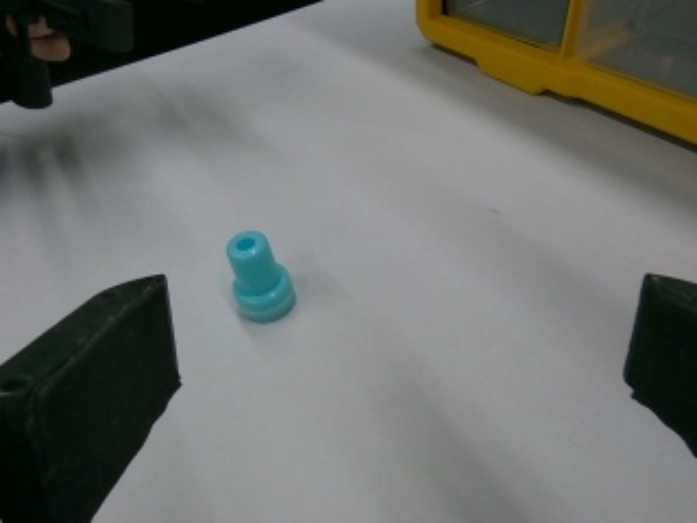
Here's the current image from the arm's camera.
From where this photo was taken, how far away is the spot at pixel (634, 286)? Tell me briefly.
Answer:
From where the picture was taken, the spot at pixel (634, 286) is about 0.196 m away.
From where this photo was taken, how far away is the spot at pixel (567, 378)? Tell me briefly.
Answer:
From where the picture was taken, the spot at pixel (567, 378) is about 0.172 m away.
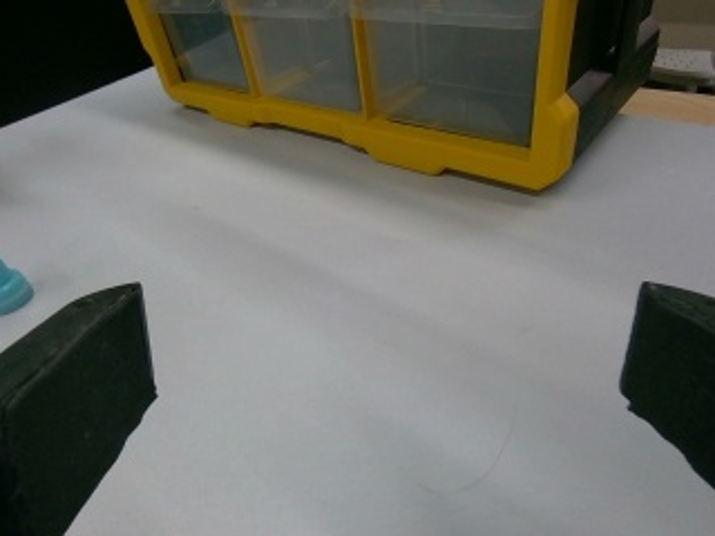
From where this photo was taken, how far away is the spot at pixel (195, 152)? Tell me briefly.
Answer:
From where the picture was taken, the spot at pixel (195, 152) is about 0.395 m away.
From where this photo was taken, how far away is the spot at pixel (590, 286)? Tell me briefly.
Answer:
From where the picture was taken, the spot at pixel (590, 286) is about 0.218 m away.
